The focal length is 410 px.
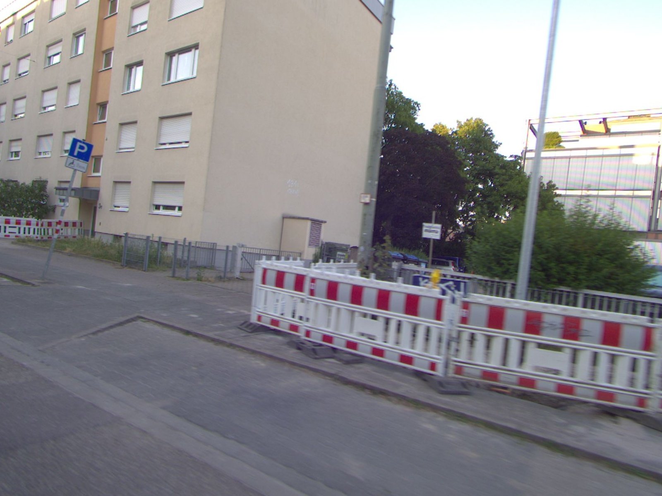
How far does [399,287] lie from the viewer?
9.02 meters

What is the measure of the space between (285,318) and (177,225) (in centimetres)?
1106

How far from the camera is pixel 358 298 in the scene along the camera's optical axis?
535 cm

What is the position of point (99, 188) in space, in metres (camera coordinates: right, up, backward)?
(-12.12, 3.00, -22.00)

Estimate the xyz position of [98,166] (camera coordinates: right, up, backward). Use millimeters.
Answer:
(-12889, 4342, -23333)

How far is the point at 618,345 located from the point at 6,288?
1039cm

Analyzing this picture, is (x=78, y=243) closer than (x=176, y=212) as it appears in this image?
No

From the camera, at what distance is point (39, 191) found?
77.9 ft

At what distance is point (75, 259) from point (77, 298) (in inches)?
337

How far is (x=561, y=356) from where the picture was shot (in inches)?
269

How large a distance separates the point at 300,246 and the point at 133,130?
9.71 m

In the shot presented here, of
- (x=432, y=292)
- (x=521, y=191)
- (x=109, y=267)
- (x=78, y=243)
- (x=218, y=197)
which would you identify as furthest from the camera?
(x=521, y=191)

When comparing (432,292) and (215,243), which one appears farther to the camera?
(215,243)

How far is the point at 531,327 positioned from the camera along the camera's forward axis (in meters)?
4.49

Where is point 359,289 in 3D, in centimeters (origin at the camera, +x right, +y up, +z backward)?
(38, -54, -536)

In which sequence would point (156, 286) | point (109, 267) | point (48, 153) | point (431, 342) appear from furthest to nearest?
point (48, 153) → point (109, 267) → point (156, 286) → point (431, 342)

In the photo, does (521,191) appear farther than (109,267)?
Yes

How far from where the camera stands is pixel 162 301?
8.57 meters

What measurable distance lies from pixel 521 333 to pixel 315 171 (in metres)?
17.7

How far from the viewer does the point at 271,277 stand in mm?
6460

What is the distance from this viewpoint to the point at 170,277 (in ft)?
41.2

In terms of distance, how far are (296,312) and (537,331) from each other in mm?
4938

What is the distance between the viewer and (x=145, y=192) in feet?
61.8
